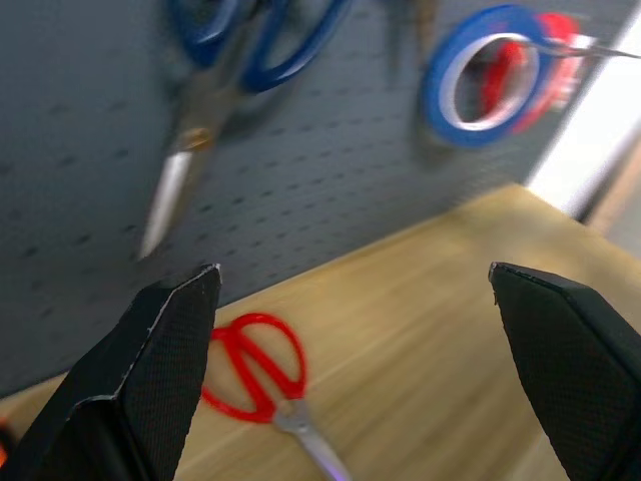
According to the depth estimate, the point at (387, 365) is 32.6 cm from the camera.
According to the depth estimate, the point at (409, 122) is 36.0 cm from the camera.
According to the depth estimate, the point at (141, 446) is 6.2 cm from the camera.
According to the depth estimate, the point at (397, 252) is 43.1 cm from the camera.
